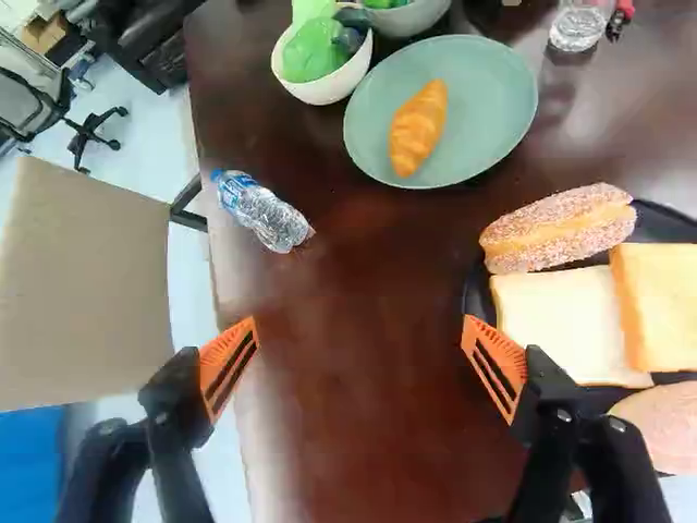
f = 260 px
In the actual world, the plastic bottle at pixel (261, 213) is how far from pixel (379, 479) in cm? around 33.8 centimetres
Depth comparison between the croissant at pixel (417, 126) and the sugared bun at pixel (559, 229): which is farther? the croissant
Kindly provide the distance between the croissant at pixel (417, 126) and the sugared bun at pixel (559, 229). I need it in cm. around 20.3 centimetres
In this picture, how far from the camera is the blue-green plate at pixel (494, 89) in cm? around 34.2 centimetres
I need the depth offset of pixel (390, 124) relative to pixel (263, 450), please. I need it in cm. around 6.8 centimetres
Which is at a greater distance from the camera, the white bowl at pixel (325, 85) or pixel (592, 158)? the white bowl at pixel (325, 85)
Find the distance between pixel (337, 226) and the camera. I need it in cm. around 36.3 centimetres
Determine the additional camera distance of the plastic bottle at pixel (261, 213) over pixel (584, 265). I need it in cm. around 9.3 centimetres
